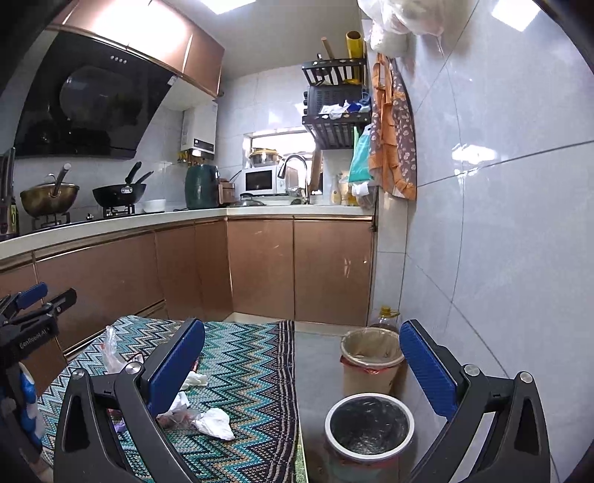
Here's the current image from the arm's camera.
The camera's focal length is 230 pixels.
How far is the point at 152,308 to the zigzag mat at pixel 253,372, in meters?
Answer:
0.667 m
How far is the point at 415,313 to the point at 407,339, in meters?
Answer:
0.790 m
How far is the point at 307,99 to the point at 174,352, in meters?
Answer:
1.548 m
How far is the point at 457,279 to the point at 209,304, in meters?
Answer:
1.255 m
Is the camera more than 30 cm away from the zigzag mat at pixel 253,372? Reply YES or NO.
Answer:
YES
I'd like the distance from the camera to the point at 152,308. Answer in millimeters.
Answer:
825 mm
